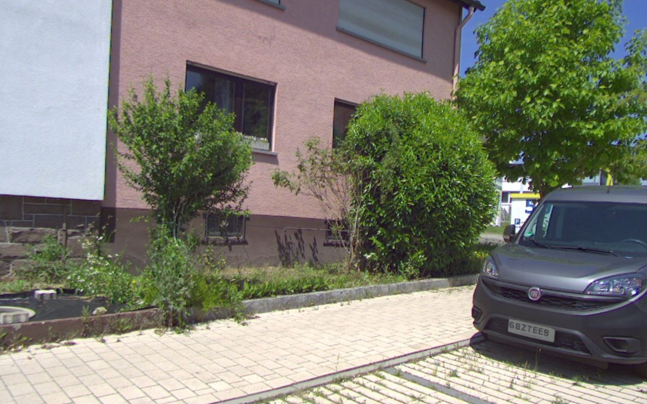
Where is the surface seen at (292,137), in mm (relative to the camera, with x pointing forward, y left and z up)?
(10487, 629, 1240)

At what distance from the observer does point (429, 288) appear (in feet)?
29.1

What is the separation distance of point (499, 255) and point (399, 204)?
343cm

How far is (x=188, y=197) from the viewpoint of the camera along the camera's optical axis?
255 inches

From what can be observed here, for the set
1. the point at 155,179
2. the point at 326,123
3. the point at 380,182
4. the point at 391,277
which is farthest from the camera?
the point at 326,123

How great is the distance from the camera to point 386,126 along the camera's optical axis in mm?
9336

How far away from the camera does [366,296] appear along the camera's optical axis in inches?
305

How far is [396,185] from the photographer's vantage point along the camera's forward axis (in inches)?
353

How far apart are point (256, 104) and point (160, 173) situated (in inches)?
174

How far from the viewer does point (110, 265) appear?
6458 mm

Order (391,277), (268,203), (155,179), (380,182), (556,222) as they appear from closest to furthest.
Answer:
(155,179) → (556,222) → (391,277) → (380,182) → (268,203)

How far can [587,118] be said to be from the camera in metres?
12.5

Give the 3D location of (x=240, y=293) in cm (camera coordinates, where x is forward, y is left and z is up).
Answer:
(633, 102, -108)

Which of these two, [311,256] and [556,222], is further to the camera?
[311,256]

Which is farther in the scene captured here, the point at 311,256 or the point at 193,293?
the point at 311,256

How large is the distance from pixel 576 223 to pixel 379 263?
2.92 meters

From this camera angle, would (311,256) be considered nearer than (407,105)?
No

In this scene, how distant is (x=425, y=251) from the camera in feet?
30.4

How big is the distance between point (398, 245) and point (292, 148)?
9.60ft

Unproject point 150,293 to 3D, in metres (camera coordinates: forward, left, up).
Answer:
(5.91, 2.00, -1.02)

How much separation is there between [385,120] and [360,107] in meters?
0.99

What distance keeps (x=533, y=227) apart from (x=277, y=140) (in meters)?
5.36

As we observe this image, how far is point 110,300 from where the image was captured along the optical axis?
6187 mm
